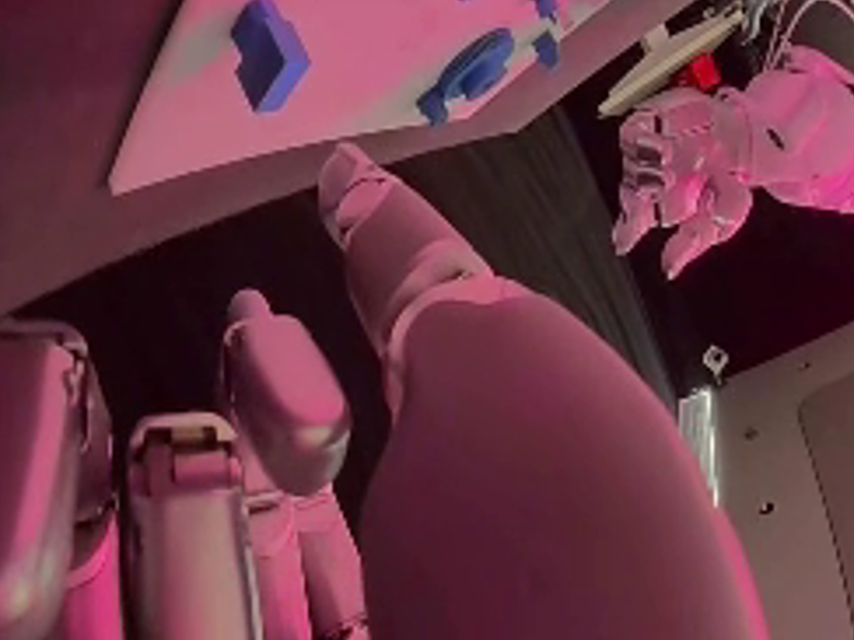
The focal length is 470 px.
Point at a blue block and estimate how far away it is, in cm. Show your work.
Pixel: (274, 57)
Edge pixels: (247, 6), (286, 99)
Size in pixels = sqrt((286 - 247)^2 + (99 - 6)^2) = 101 px
Actual size: about 2.9 cm
Depth = focal length * actual size / size in pixels = 470 * 2.9 / 101 = 13.5 cm
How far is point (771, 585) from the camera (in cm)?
143.1
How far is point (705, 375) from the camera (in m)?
2.771
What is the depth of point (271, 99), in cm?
13.9
